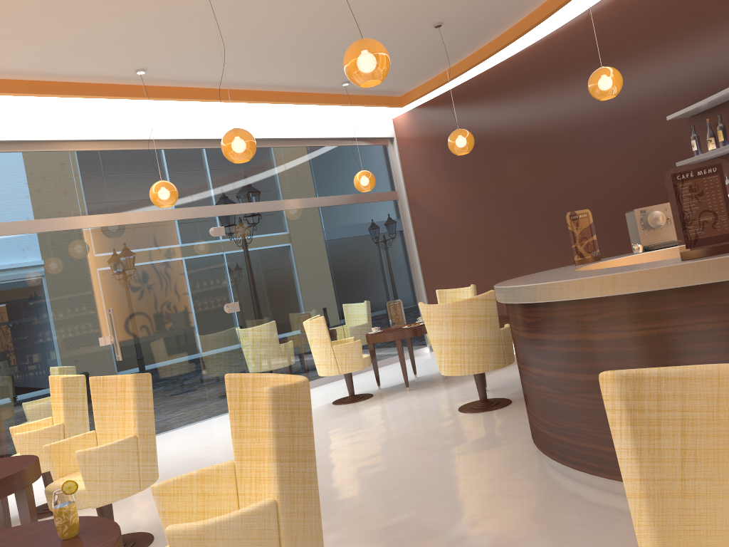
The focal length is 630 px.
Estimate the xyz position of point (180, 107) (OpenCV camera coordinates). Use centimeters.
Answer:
(-230, -207, 788)

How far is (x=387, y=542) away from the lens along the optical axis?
3.11 metres

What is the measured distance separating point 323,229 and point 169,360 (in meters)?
2.92

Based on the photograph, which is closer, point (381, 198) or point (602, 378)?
point (602, 378)

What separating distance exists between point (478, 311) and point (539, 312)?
1860 millimetres

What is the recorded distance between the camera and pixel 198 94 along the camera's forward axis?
25.2 feet

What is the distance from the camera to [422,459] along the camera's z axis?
14.4 ft

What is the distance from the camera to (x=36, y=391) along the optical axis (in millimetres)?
6659

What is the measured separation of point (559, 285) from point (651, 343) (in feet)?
1.67

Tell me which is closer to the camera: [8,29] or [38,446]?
[38,446]

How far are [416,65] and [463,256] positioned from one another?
2.82m

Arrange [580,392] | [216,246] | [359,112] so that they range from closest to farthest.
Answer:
[580,392] < [216,246] < [359,112]

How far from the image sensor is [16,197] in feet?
22.2

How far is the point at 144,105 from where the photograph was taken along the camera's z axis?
7.58 metres

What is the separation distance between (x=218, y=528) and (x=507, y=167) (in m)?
7.38

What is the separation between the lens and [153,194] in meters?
6.68

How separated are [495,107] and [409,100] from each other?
157 centimetres

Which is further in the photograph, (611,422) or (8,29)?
(8,29)

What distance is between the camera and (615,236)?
7210mm

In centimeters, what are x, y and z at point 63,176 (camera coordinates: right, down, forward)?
(-338, -109, 710)

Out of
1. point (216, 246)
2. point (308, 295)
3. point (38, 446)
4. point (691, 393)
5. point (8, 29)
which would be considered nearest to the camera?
point (691, 393)

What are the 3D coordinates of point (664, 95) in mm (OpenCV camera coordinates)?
(2978, -1770, 6266)

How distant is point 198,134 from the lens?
26.5 ft
